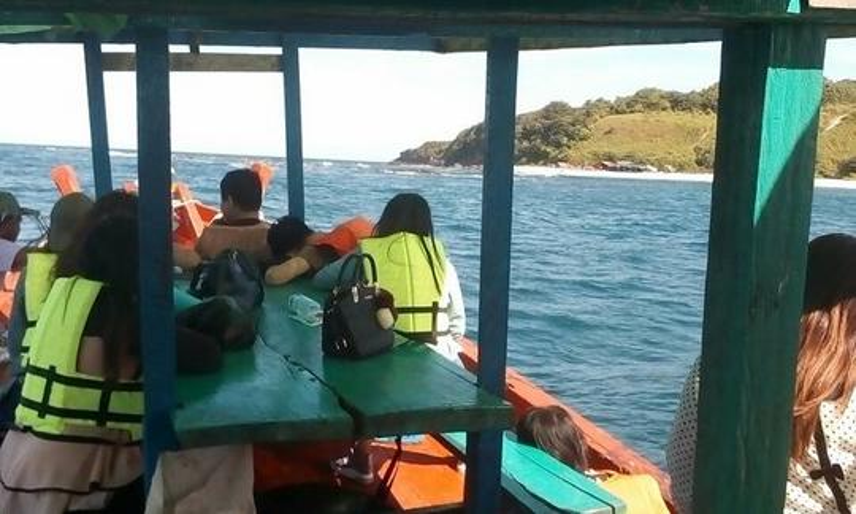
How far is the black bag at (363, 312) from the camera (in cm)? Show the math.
Edge pixels: (357, 253), (357, 359)
Actual span ≈ 31.2 cm
Apparent span = 359 − 253 = 106 px
Focal length ≈ 1140 px
Depth = focal length × actual span / apparent span = 1140 × 31.2 / 106 = 335.5 cm
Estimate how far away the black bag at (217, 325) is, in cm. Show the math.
Edge pixels: (181, 310), (252, 343)
Actual span ≈ 23.4 cm
Apparent span = √((252 − 181)² + (343 − 310)²) = 78 px
Depth = focal length × actual span / apparent span = 1140 × 23.4 / 78 = 342.0 cm
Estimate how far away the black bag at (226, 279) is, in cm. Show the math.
Edge pixels: (190, 279), (263, 279)
Actual span ≈ 27.0 cm
Apparent span = 263 − 190 = 73 px
Depth = focal length × actual span / apparent span = 1140 × 27.0 / 73 = 421.6 cm
